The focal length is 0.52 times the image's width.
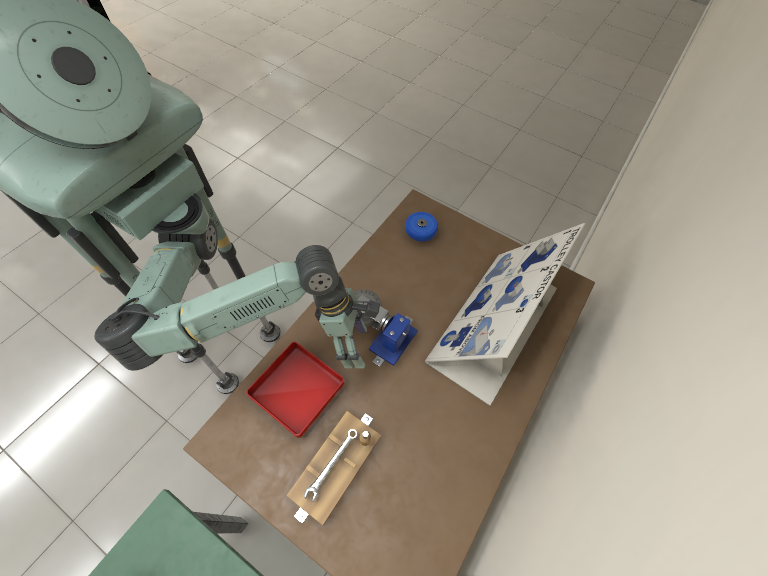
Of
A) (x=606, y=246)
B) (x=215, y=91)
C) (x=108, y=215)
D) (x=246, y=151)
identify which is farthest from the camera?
(x=215, y=91)

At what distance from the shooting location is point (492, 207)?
8.096ft

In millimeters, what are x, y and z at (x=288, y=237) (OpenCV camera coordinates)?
(-537, -284, 2293)

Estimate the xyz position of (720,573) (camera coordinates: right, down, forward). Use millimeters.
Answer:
(245, 208, 297)

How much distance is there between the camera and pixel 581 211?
8.134 feet

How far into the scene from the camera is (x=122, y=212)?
85.1 centimetres

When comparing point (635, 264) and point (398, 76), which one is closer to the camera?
point (635, 264)

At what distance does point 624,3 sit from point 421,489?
482.4 centimetres

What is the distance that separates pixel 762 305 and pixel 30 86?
1.040 metres

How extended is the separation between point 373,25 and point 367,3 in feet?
1.230

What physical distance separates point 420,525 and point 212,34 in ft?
12.592

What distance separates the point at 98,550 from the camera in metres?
1.519

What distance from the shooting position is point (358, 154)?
2660mm

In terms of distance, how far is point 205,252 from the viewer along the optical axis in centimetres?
101.1

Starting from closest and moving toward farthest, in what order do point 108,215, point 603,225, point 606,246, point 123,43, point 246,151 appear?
point 123,43 < point 108,215 < point 606,246 < point 603,225 < point 246,151

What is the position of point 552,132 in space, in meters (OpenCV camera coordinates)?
(1.177, -1.086, 2.848)

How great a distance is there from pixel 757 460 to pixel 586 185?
8.535 ft

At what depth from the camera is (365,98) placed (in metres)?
2.964

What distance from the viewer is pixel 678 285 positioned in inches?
26.78

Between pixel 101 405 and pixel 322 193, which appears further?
pixel 322 193

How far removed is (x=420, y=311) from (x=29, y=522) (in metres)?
1.725

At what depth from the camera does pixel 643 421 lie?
0.532 m

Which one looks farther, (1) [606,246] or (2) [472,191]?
(2) [472,191]
